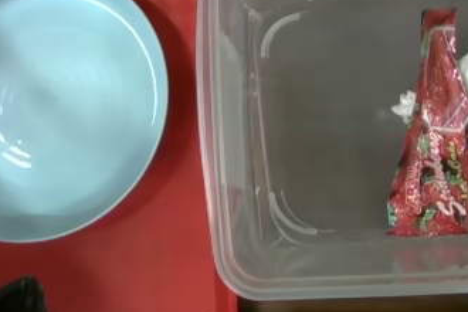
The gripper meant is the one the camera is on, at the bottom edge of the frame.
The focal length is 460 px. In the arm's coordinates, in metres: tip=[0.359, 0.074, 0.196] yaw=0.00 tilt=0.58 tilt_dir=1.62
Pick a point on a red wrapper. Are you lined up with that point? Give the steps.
Red wrapper: at (440, 146)
Spot straight below the gripper: (276, 234)
Offset right in the image ≈ 0.095 m
Offset up in the image ≈ 0.052 m
Image right, in the arm's axes = (cos(yaw), sin(yaw)) = (cos(0.00), sin(0.00)) = (1.000, 0.000)
Image up, in the arm's axes = (-sin(yaw), cos(yaw)) = (0.000, 1.000)
Move = offset right * image right + offset up * image up = 0.095 * (1.000, 0.000) + 0.052 * (0.000, 1.000) = (0.095, 0.052) m
Goal = tip + move = (0.359, 0.074) + (0.095, 0.052) = (0.454, 0.126) m
Length of the move = sqrt(0.095^2 + 0.052^2) = 0.108 m
Lined up (within 0.02 m)? 0.108 >= 0.02, so no
